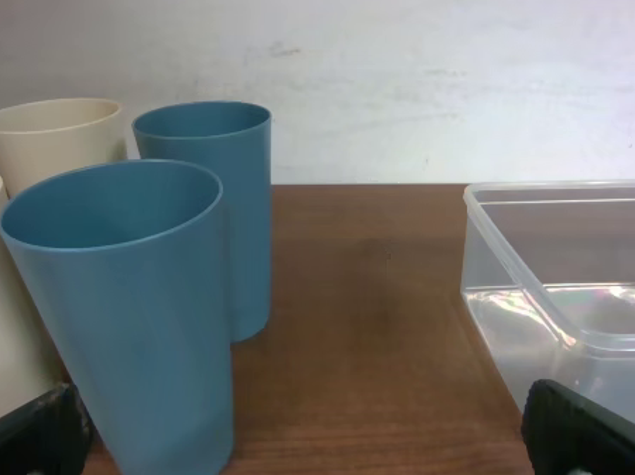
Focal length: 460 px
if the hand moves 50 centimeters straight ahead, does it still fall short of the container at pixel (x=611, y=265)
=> No
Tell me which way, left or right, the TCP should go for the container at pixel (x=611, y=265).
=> With the gripper as reference, the container at pixel (x=611, y=265) sits to the right.
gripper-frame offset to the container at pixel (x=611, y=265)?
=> In the end effector's own frame, reaching the container at pixel (x=611, y=265) takes a move of 26.9 centimeters to the right, 12.3 centimeters down and 28.5 centimeters forward.
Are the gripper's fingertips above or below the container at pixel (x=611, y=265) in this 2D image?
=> In the 2D image, the gripper's fingertips are below the container at pixel (x=611, y=265).
